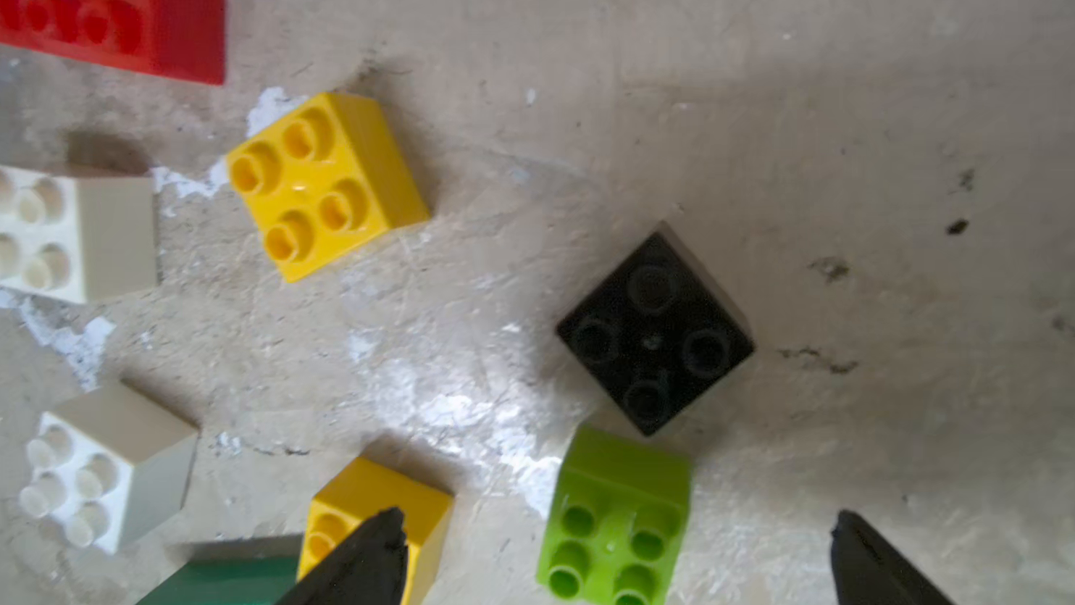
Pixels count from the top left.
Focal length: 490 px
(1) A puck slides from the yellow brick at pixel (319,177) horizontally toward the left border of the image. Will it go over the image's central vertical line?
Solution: no
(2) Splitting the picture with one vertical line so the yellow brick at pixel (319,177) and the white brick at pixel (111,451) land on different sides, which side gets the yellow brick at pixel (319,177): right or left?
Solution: right
